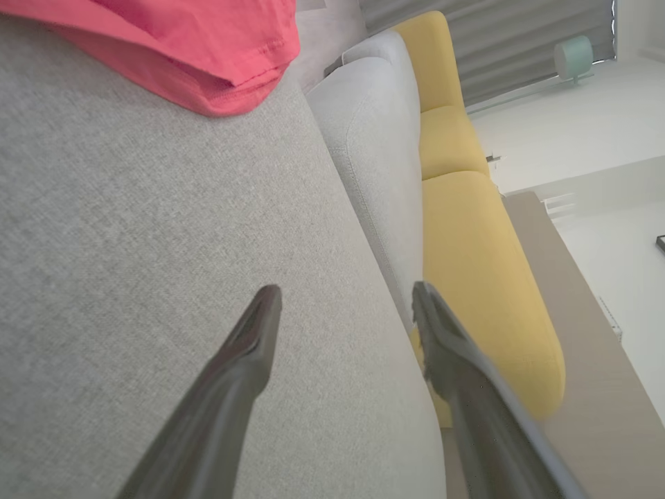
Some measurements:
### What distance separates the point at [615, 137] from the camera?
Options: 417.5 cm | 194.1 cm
194.1 cm

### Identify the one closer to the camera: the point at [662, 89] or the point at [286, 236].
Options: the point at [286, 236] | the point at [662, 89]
the point at [286, 236]

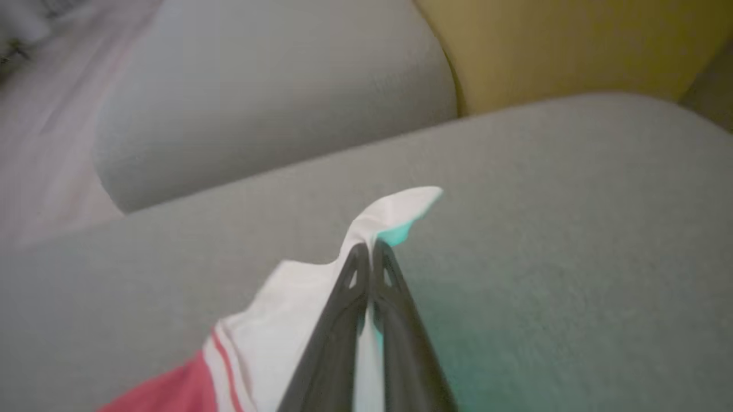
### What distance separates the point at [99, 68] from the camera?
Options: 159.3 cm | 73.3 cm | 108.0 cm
159.3 cm

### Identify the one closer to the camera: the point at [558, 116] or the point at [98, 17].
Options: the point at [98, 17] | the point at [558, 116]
the point at [558, 116]

